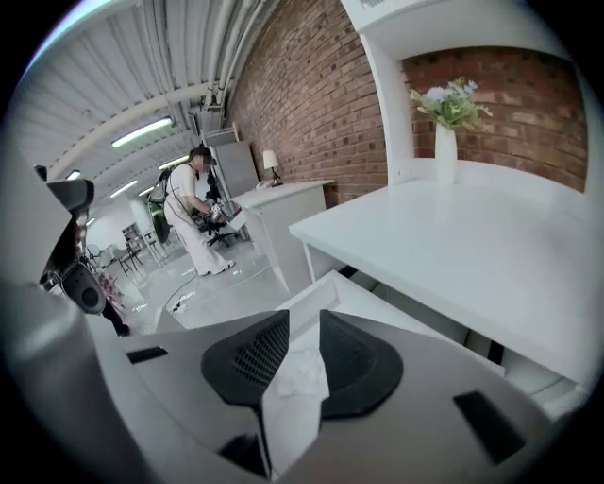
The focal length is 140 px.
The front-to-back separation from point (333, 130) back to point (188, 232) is 0.51 m.
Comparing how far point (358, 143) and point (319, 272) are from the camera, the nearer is point (319, 272).
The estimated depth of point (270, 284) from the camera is 1.26 m.
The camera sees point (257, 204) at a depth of 0.72 m.
